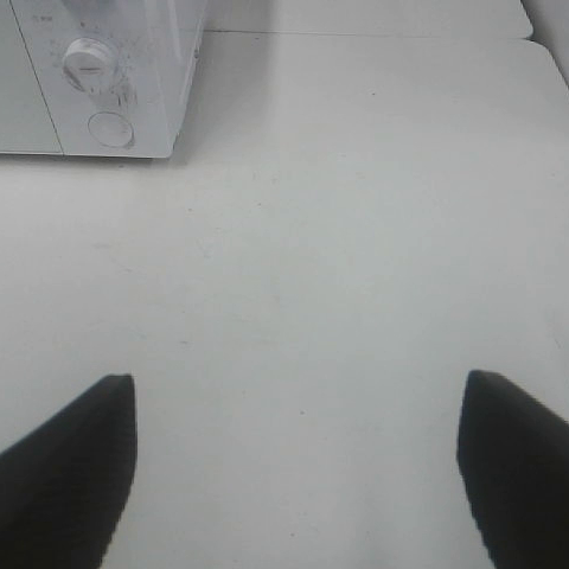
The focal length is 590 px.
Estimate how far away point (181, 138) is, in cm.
56.2
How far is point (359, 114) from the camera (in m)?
0.593
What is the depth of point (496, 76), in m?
0.645
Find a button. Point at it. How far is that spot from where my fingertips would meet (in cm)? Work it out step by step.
Where the fingertips would meet: pixel (298, 415), depth ≈ 12.0 cm
Button: pixel (110, 129), depth ≈ 49.3 cm
Forward = object depth - fingertip depth = 49.3 - 12.0 = 37.3 cm
Right of the fingertips ≈ -15.5 cm
Down from the fingertips ≈ -14.0 cm
Distance = sqrt(forward^2 + right^2 + down^2) = sqrt(37.3^2 + (-15.5)^2 + (-14.0)^2) = 42.7 cm
